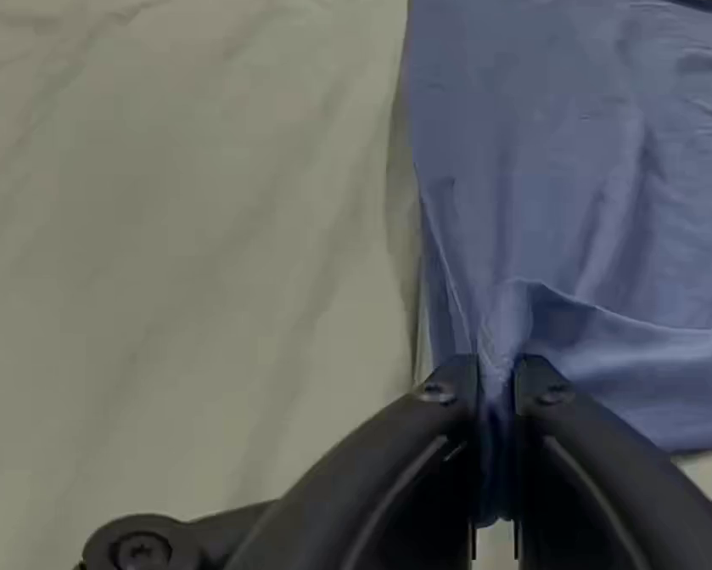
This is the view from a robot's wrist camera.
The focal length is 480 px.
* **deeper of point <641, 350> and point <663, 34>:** Point <663, 34>.
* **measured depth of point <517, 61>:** 24.9 centimeters.
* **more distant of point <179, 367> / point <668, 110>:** Point <668, 110>.
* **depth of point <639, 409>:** 12.9 centimeters.
